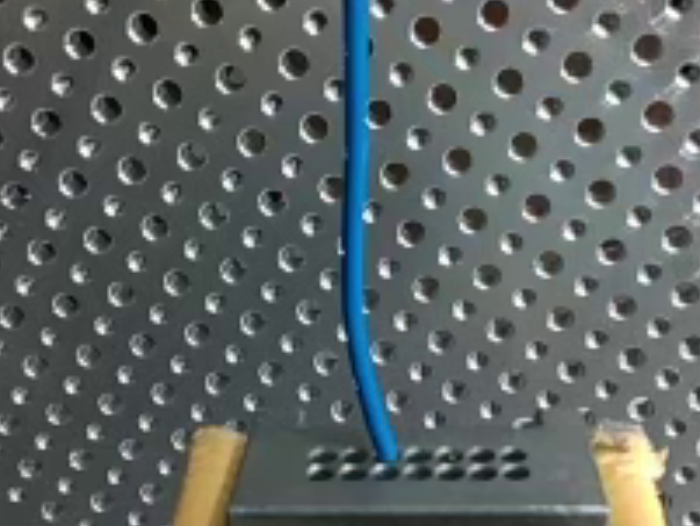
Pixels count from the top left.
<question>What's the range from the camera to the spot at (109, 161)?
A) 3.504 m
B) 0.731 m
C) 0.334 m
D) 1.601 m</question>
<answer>C) 0.334 m</answer>
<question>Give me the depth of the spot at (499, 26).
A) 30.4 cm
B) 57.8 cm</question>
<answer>A) 30.4 cm</answer>
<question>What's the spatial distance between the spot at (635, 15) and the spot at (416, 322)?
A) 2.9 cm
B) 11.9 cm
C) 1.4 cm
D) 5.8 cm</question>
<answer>B) 11.9 cm</answer>
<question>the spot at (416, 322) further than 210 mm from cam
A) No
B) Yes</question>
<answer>B) Yes</answer>
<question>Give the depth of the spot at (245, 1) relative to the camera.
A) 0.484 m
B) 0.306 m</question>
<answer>B) 0.306 m</answer>
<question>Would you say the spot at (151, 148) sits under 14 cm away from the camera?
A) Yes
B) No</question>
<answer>B) No</answer>
